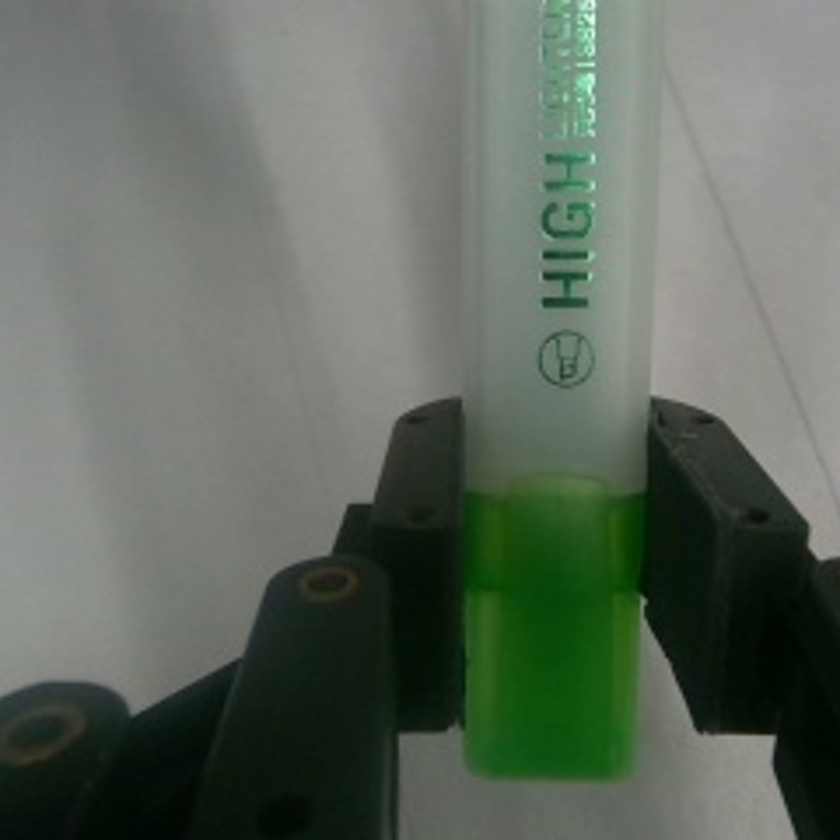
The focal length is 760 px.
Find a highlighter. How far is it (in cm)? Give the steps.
Pixel: (565, 54)
Endpoints: (467, 387), (646, 391)
Apparent span = √((646 - 467)² + (391 - 387)²) = 179 px
Actual span ≈ 2.0 cm
Depth = focal length · actual span / apparent span = 760 · 2.0 / 179 = 8.5 cm
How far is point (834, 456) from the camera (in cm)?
14.3
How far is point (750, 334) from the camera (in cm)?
14.9
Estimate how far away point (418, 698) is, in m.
0.075
